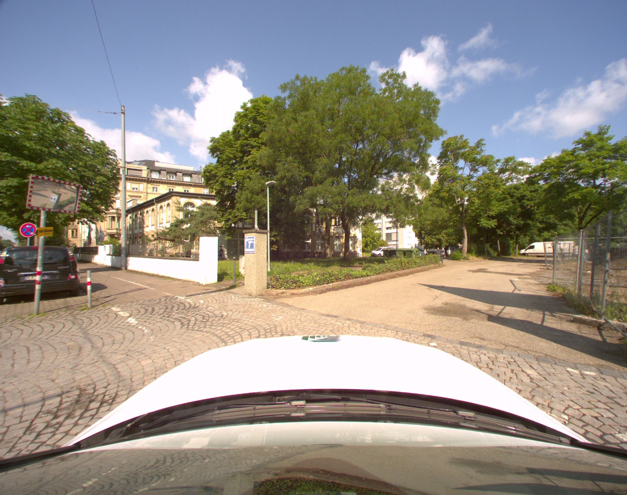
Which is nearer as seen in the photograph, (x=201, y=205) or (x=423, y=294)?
(x=423, y=294)

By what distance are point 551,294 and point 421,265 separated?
991 cm

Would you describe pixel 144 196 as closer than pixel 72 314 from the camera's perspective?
No

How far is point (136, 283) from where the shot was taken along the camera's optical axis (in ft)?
30.0

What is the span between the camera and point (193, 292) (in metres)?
7.48

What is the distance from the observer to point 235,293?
7223mm

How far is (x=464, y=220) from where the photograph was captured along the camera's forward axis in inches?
1063

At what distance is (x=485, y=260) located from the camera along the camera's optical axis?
28.2m

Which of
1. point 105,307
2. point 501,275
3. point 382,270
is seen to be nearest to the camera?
point 105,307

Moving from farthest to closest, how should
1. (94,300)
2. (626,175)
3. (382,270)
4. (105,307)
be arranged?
(626,175) > (382,270) > (94,300) > (105,307)

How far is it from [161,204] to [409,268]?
30852 mm

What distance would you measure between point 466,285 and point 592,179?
20.8 meters

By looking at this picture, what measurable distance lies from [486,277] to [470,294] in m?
6.73

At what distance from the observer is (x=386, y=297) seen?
6753 mm

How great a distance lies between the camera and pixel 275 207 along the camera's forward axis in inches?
684

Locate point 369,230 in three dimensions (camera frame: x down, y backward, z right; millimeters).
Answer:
(-3404, -50987, 11271)

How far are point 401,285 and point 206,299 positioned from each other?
675cm

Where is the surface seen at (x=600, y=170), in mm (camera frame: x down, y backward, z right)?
(-6015, -18793, 22621)

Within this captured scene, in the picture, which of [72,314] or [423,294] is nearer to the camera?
[72,314]

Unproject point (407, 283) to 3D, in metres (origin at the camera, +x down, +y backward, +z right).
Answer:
(1.50, -9.50, 3.62)

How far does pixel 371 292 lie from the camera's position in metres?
7.48

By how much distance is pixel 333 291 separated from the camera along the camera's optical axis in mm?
7640

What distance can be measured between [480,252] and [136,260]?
123 feet
